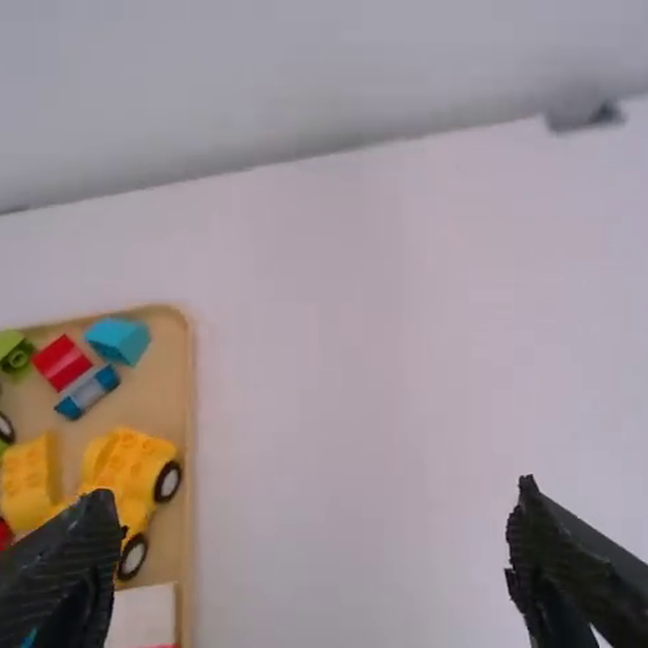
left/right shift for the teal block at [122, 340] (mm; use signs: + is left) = +139
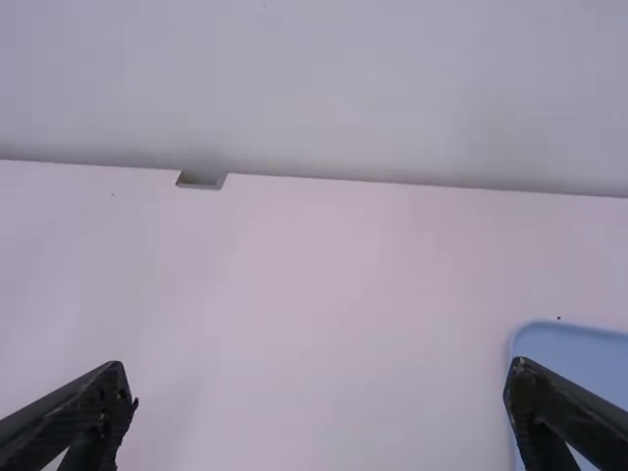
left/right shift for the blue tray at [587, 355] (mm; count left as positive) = -236
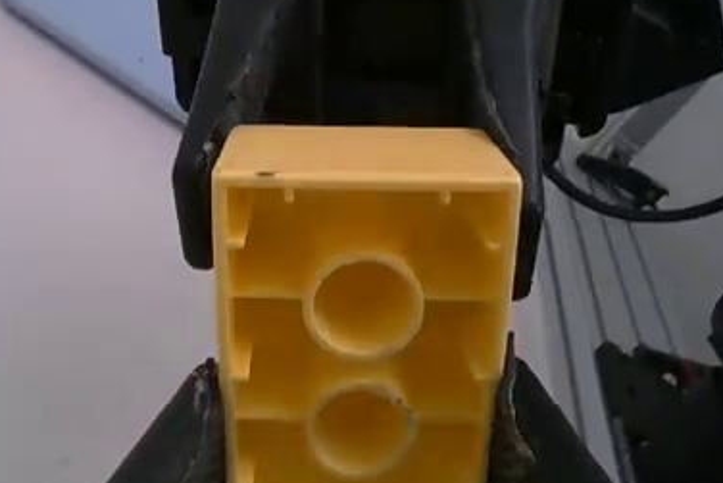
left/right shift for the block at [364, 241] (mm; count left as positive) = -3
